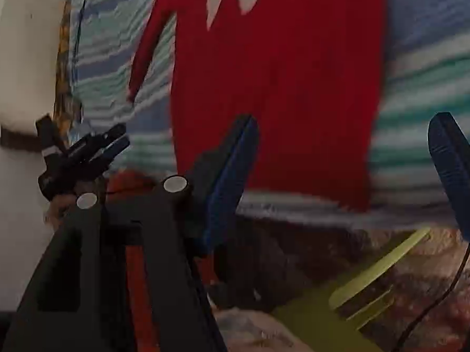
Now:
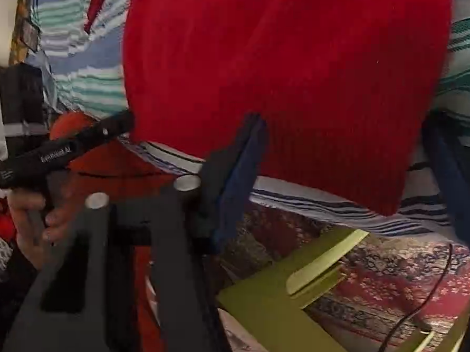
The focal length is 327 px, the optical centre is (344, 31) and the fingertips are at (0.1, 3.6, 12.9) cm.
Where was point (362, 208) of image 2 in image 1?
[345, 205]
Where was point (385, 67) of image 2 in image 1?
[352, 110]
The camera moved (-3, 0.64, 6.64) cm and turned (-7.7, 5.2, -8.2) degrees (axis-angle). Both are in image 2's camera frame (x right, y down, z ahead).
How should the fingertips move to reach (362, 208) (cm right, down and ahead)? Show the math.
Same point in image 1: (345, 205)
Lens distortion: too large to triangulate
Depth by eye ≈ 12.4 cm
Right of the camera ≈ 0.8 cm
Down from the camera ≈ 7.5 cm
From the fingertips = (right, down, depth) - fingertips = (0.8, 7.5, 12.4) - (0.1, 3.6, 12.9) = (0.7, 3.9, -0.5) cm
Between the fingers? no
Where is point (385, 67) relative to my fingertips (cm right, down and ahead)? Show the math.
Same point in image 1: (352, 110)
Lens distortion: small
With the camera's turn undone = (352, 110) rotated by (7.7, -5.2, 8.2) degrees = (314, 63)
Disparity in x = 314 - 385 = -71 px
Pixels from centre = 314 - 344 = -30 px
Depth = (focal length · move right - pixels from centre · move ahead) / disparity = (327 · (-3) - (-30) · 6.64) / (-71) = (-981 - (-199.2)) / (-71) = -781.8 / (-71) = 11.0 cm
Right of the camera = (x - centre x) · depth / focal length = (385 - 344) · 11.0 / 327 = 1.4 cm
Down from the camera = (y - centre y) · depth / focal length = (67 - 31) · 11.0 / 327 = 1.2 cm
From the fingertips = (right, down, depth) - fingertips = (1.4, 1.2, 11.0) - (0.1, 3.6, 12.9) = (1.3, -2.4, -1.9) cm
Between the fingers? no
